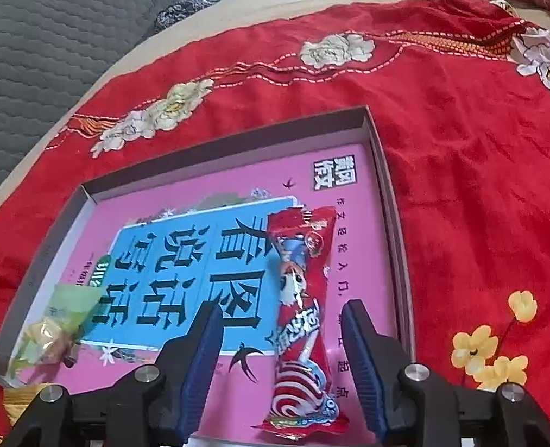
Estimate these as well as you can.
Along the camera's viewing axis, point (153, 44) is 82.5cm out.
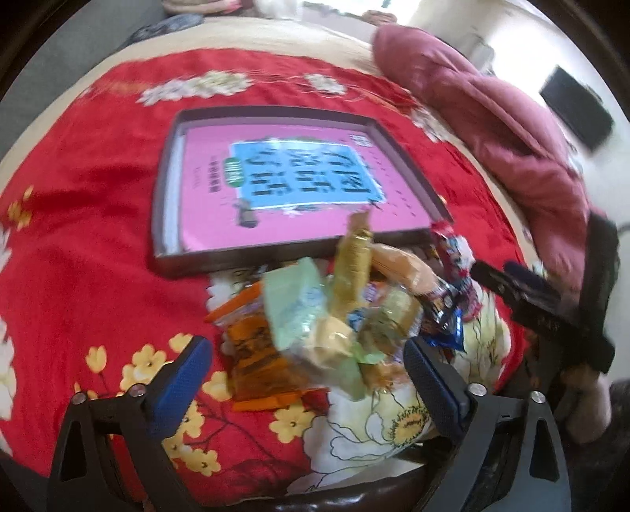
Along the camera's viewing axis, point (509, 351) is 23.3cm out.
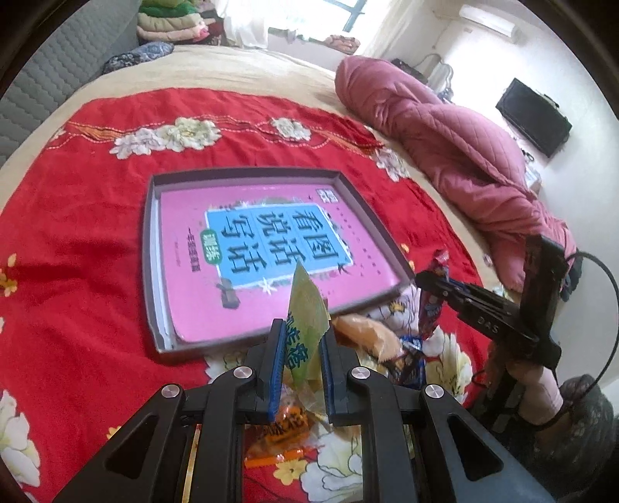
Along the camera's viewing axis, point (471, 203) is 54.0cm out.
